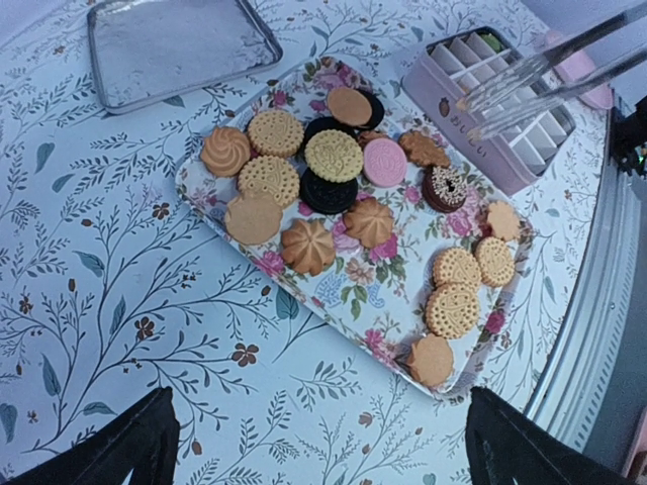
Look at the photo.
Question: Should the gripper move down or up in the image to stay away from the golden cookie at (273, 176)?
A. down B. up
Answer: A

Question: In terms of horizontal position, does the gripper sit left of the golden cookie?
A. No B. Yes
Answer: A

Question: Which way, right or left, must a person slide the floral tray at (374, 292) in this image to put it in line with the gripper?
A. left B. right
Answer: A

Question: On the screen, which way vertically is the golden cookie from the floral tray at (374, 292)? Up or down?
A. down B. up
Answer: B

